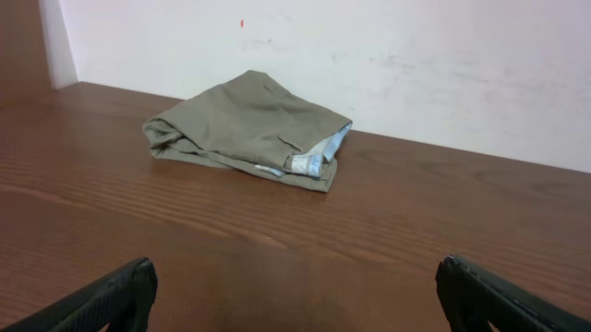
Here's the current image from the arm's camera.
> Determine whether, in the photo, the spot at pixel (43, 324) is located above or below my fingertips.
Below
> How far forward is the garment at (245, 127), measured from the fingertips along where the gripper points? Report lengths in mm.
Approx. 391 mm
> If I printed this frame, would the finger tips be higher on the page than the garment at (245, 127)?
No
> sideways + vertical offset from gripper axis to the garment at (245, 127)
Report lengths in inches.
3.3 in to the left / 3.3 in down
